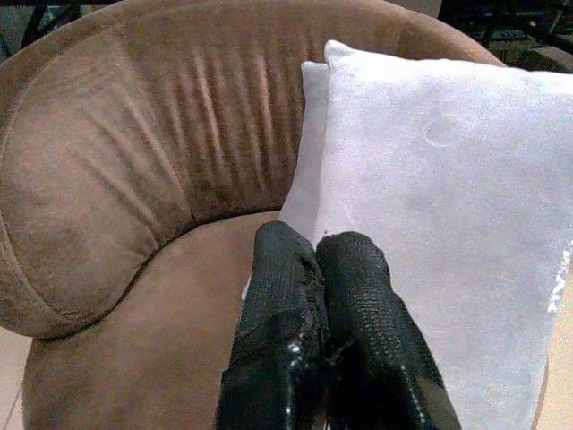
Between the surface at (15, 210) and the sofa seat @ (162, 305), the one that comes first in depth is the surface at (15, 210).
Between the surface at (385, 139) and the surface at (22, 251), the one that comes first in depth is the surface at (385, 139).
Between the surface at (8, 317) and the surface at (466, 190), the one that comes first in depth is the surface at (466, 190).
